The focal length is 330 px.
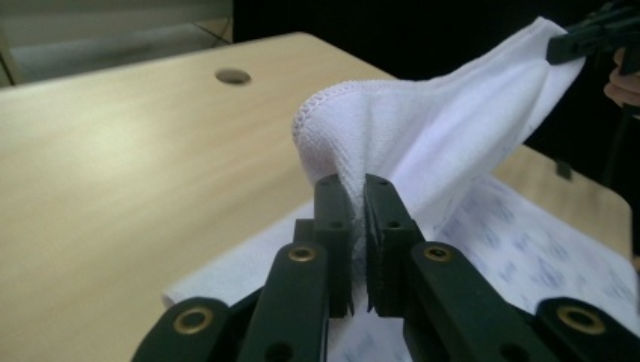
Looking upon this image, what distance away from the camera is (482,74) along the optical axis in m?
0.222

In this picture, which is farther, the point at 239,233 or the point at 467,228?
the point at 467,228

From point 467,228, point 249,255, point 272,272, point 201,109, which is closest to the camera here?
point 272,272

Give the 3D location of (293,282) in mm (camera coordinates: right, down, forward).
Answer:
(-5, 19, 62)

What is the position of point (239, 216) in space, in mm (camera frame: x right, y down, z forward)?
(-69, 31, 283)

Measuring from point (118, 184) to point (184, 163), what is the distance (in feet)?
0.195

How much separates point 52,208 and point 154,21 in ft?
4.927

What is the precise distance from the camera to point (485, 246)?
0.319m

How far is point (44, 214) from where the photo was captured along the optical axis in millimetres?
246

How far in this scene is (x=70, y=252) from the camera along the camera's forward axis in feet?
0.752

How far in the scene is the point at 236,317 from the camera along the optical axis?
0.061 metres

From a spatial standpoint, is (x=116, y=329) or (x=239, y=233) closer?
(x=116, y=329)

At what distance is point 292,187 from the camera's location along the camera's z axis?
1.059 ft

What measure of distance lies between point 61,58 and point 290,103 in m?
1.617

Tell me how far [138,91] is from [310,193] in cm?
24.8

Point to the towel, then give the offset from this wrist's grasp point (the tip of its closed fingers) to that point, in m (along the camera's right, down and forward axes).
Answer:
(423, 144), offset (0.045, -0.026, 0.060)

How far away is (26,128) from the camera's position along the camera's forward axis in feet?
1.007

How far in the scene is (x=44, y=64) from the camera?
1.414 m
